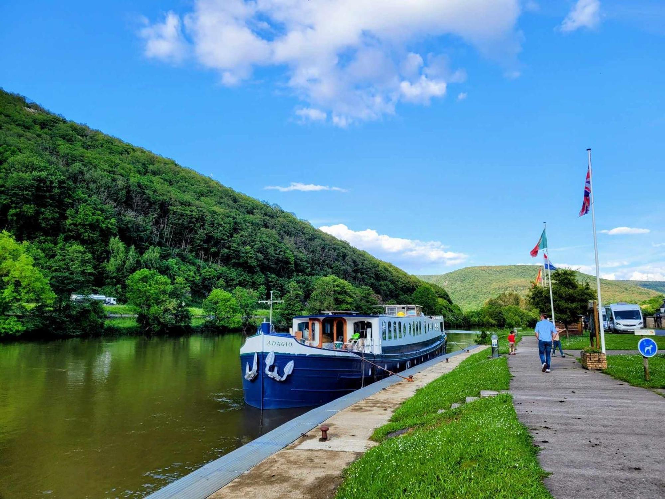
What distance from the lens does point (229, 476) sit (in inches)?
271

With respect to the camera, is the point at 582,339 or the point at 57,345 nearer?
the point at 582,339

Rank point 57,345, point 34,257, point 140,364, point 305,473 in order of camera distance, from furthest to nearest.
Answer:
point 34,257, point 57,345, point 140,364, point 305,473

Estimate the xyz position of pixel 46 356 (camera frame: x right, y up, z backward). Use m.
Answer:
(-21.40, -7.98, -30.80)

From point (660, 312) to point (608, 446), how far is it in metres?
60.1

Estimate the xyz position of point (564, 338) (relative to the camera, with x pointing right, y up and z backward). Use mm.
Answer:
(19150, -7382, -34094)

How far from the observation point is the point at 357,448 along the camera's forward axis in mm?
8008

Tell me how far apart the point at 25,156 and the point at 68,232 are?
59.4 ft

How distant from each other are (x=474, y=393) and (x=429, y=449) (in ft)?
18.5

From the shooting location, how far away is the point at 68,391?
1912 cm

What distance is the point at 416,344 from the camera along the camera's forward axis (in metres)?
29.9

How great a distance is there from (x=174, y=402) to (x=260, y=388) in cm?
428

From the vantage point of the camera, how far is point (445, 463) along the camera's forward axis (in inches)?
210

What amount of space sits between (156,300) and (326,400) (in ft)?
163

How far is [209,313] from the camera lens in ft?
228

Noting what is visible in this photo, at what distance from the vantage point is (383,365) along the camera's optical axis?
72.8 ft

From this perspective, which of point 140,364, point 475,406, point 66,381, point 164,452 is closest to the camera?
point 475,406

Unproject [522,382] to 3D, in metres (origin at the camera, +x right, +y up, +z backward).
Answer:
(5.66, -3.94, -12.27)

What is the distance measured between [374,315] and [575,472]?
16.5 metres

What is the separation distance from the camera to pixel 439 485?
476cm

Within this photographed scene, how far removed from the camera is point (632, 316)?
114 feet

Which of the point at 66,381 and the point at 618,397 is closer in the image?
the point at 618,397

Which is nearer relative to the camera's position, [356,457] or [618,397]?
[356,457]
